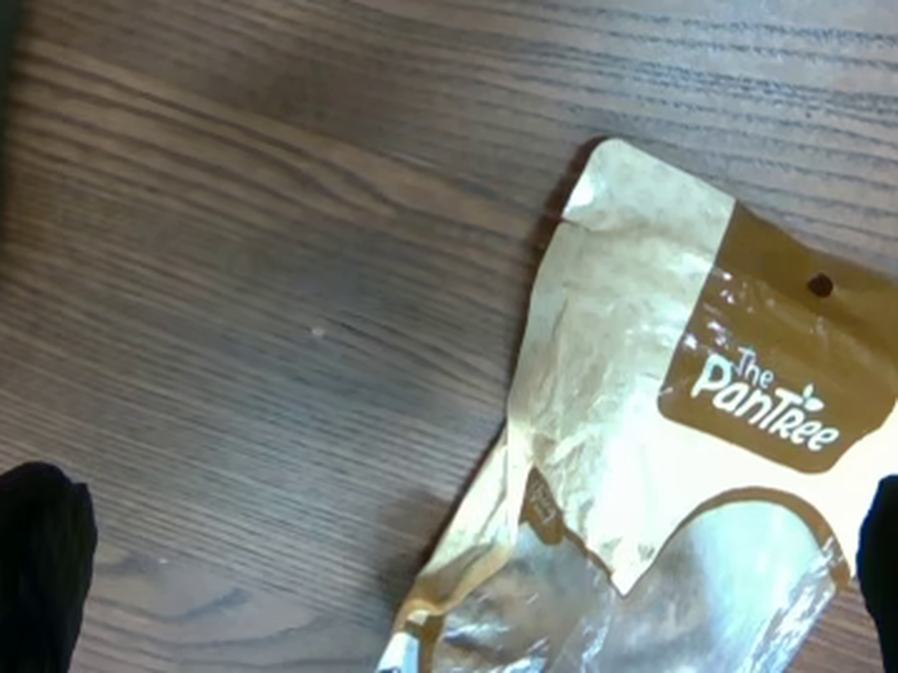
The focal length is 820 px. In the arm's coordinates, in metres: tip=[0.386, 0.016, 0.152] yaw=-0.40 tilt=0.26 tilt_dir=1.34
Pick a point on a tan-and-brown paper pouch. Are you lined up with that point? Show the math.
Tan-and-brown paper pouch: at (744, 381)
Going straight down, the gripper lands at: (485, 235)
Error right in the picture ≈ 0.073 m
Error up in the picture ≈ -0.034 m
Picture right, in the arm's axes = (cos(yaw), sin(yaw)) = (cos(-0.40), sin(-0.40)) = (0.921, -0.389)
Picture up, in the arm's axes = (-sin(yaw), cos(yaw)) = (0.389, 0.921)
Move = error right × picture right + error up × picture up = 0.073 × (0.921, -0.389) + (-0.034) × (0.389, 0.921) = (0.054, -0.060) m
Goal = tip + move = (0.386, 0.016) + (0.054, -0.060) = (0.440, -0.044) m
Length of the move = √(0.054² + (-0.060)²) = 0.081 m
Lined up (within 0.02 m)? 0.081 ≥ 0.02, so no
